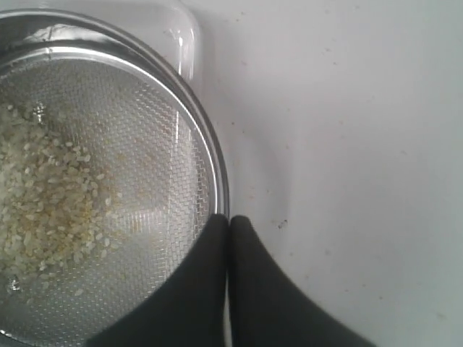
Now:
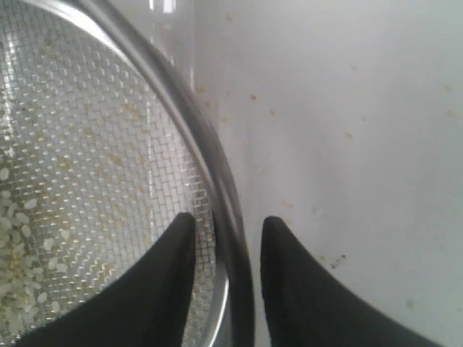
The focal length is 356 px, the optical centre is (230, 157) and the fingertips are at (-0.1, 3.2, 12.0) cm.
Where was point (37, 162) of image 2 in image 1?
[102, 155]
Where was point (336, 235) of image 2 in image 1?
[281, 207]
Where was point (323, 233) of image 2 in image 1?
[273, 205]
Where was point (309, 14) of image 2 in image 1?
[264, 80]
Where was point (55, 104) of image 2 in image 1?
[119, 120]
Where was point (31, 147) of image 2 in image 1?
[101, 146]
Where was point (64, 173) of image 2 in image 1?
[117, 162]
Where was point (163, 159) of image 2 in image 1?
[178, 155]
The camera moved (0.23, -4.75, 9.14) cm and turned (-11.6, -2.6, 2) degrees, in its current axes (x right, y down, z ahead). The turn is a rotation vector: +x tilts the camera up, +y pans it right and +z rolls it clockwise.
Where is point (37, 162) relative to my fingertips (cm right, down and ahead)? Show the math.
Match in image 1: (102, 155)
Lens distortion: small
With the camera's turn undone = (102, 155) rotated by (11.6, 2.6, -2) degrees = (116, 87)
Shift in x = 116 - 37 = 79 px
Pixels from centre = 116 - 230 = -114 px
Depth = (focal length * move right - pixels from centre * move ahead) / shift = (356 * 0.23 - (-114) * 9.14) / 79 = (81.88 - (-1041.96)) / 79 = 1123.84 / 79 = 14.2 cm
Right of the camera = (x - centre x) * depth / focal length = (37 - 230) * 14.2 / 356 = -7.7 cm
Down from the camera = (y - centre y) * depth / focal length = (162 - 157) * 14.2 / 356 = 0.2 cm
Offset = (right, down, depth) - fingertips = (-7.7, 0.2, 14.2) - (-0.1, 3.2, 12.0) = (-7.6, -3.0, 2.2) cm
Between the fingers? no
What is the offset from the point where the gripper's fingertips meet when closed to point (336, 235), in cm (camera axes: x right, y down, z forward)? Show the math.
Match in image 1: (281, 207)
Lens distortion: small
With the camera's turn undone = (281, 207) rotated by (11.6, 2.6, -2) degrees = (298, 133)
Shift in y = 133 - 235 = -102 px
Pixels from centre = 133 - 157 = -24 px
Depth = (focal length * move down - pixels from centre * move ahead) / shift = (356 * (-4.75) - (-24) * 9.14) / (-102) = (-1691 - (-219.36)) / (-102) = -1471.64 / (-102) = 14.4 cm
Right of the camera = (x - centre x) * depth / focal length = (336 - 230) * 14.4 / 356 = 4.3 cm
Down from the camera = (y - centre y) * depth / focal length = (235 - 157) * 14.4 / 356 = 3.2 cm
Offset = (right, down, depth) - fingertips = (4.3, 3.2, 14.4) - (-0.1, 3.2, 12.0) = (4.4, 0.0, 2.4) cm
Between the fingers? no
